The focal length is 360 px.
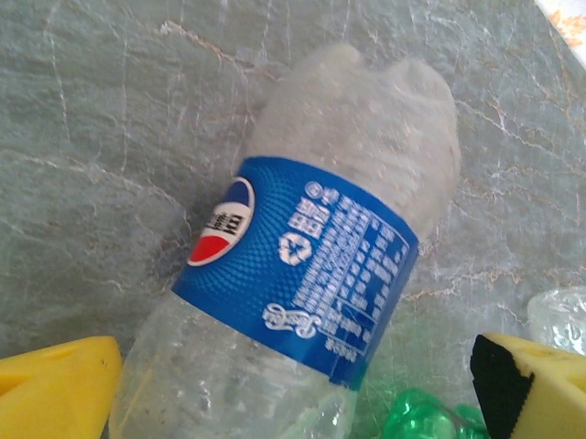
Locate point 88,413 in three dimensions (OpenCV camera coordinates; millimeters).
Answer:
(-46, 45, 82)

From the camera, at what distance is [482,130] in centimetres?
20.6

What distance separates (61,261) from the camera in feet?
0.336

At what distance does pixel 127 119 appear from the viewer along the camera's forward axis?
113 mm

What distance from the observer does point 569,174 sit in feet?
0.836

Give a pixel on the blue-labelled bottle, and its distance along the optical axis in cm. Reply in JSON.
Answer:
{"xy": [311, 265], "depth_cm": 7.7}

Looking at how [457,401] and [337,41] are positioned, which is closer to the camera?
[337,41]

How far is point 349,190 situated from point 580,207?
0.265 m

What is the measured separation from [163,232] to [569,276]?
271mm

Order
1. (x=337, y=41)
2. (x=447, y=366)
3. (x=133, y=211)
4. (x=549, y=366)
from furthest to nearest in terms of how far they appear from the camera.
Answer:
(x=447, y=366) → (x=337, y=41) → (x=133, y=211) → (x=549, y=366)

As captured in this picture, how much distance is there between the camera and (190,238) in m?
0.121

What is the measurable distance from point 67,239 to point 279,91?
89mm

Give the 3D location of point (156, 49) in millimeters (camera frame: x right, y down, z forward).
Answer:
(-44, -57, 118)

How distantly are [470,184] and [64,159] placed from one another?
0.190m

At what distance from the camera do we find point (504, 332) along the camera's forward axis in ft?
0.675

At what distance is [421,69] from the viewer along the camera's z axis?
0.595ft

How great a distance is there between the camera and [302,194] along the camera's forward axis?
0.273 ft

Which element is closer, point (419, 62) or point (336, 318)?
point (336, 318)
